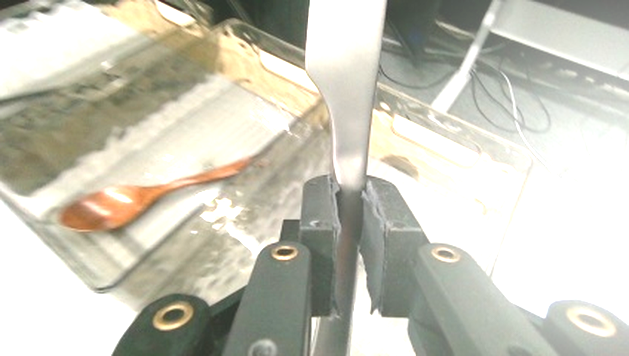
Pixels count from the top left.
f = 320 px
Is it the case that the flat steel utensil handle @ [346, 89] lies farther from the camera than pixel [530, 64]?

nope

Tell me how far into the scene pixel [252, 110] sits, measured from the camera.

36.1cm

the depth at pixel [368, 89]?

8.1cm

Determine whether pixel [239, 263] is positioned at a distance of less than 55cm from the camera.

yep

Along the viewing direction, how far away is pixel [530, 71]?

153.2cm

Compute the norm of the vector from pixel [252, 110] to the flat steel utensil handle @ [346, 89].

29.5cm

